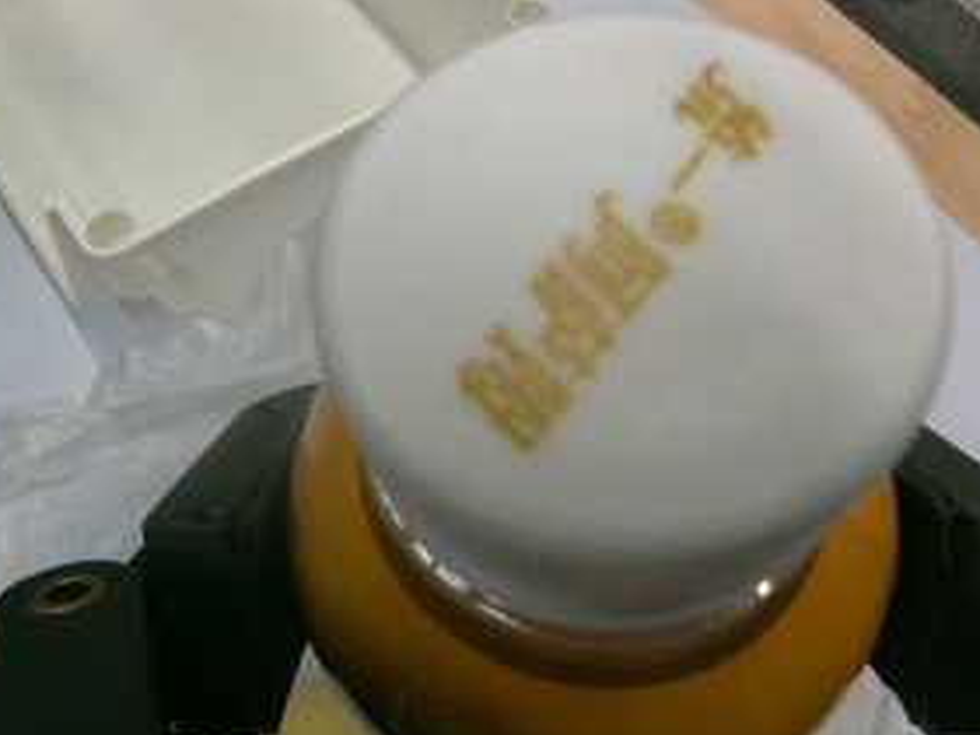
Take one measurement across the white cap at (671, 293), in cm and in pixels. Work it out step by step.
Physical size ≈ 4.0 cm
Opposite edges: (362, 448), (916, 171)
Apparent size = sqrt((916 - 362)^2 + (448 - 171)^2) = 619 px
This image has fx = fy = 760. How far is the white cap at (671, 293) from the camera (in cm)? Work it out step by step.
Depth = focal length * physical size / apparent size = 760 * 4.0 / 619 = 4.9 cm
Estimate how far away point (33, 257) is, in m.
0.34
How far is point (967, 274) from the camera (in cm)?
34.1
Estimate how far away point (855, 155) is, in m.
0.05
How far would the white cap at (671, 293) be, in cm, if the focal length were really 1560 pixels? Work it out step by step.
Depth = focal length * physical size / apparent size = 1560 * 4.0 / 619 = 10.1 cm
